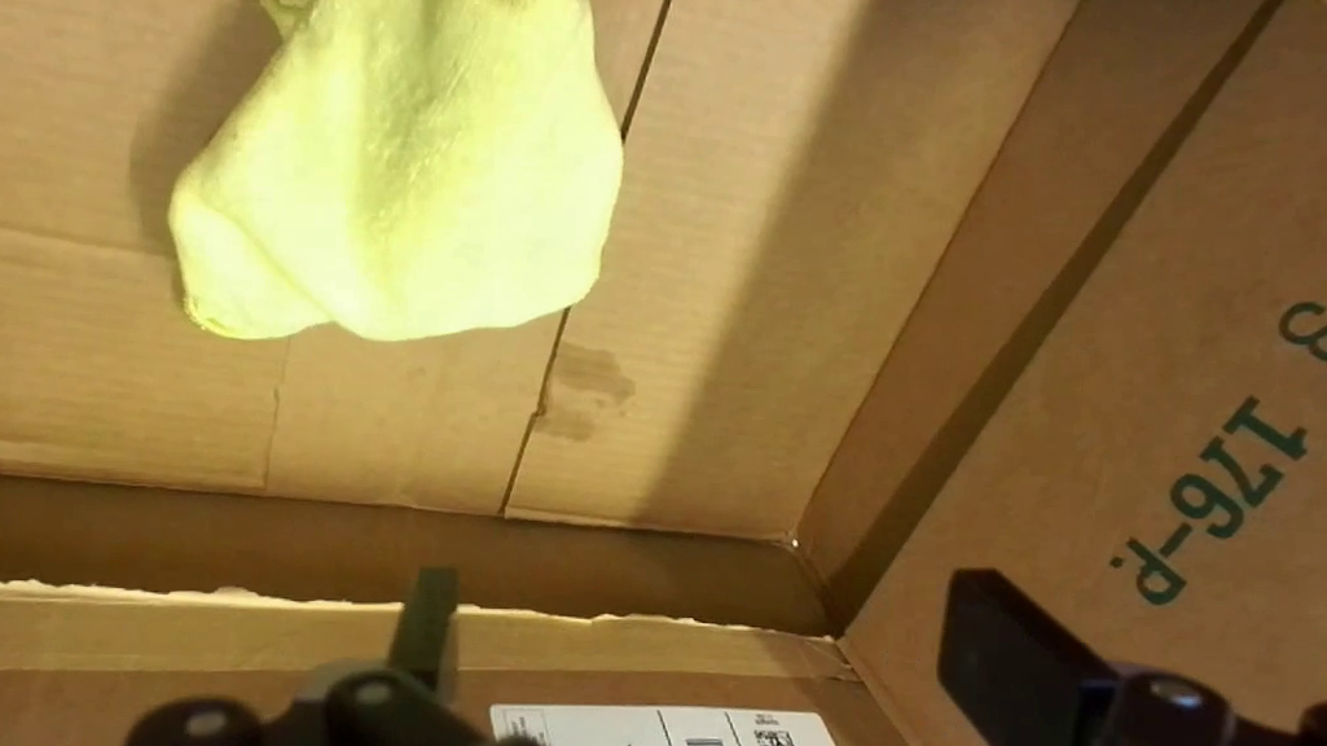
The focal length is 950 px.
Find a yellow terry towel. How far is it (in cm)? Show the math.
Pixel: (392, 202)
Edges: (185, 170), (620, 170)
Size in the image = 620 - 185 = 435 px
Actual size ~ 15.1 cm
Depth = focal length * actual size / size in the image = 950 * 15.1 / 435 = 33.0 cm
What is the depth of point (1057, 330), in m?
0.384
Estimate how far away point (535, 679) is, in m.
0.436
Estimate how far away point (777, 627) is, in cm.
52.4
